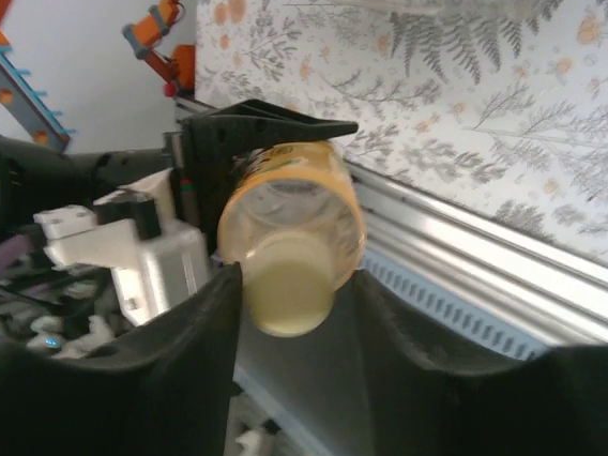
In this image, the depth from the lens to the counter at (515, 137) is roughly 14.3 in.
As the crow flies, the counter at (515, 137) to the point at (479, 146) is 1.3 in.
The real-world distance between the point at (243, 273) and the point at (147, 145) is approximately 26.6 in.
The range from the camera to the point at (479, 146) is 15.3 in.
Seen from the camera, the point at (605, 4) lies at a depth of 11.8 in.
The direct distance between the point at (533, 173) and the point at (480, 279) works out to 4.6 in.
